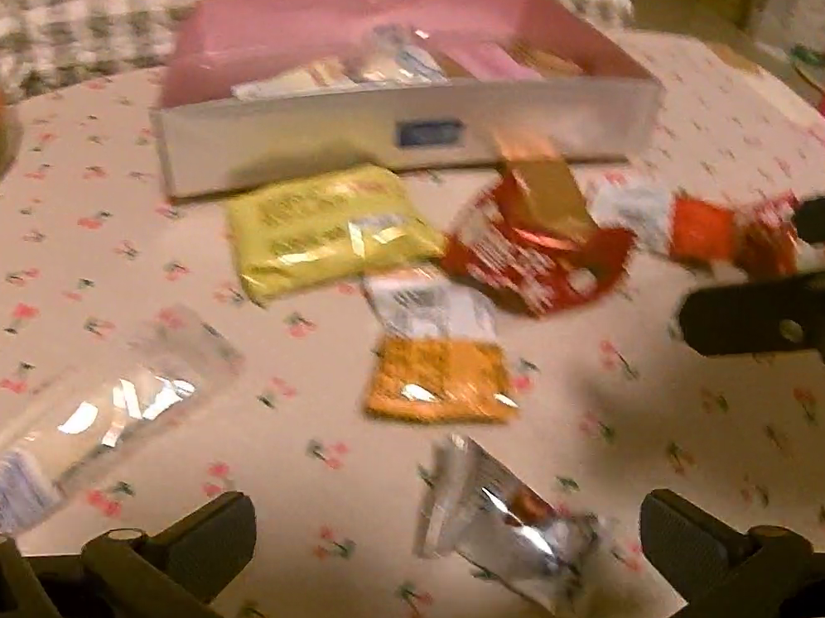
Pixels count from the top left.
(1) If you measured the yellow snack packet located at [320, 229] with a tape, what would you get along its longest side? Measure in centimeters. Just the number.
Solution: 7.7
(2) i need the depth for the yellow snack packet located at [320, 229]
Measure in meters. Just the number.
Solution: 0.242
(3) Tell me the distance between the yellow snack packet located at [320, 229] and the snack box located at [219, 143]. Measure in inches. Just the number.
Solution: 2.7
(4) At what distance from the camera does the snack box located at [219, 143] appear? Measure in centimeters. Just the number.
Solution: 25.3
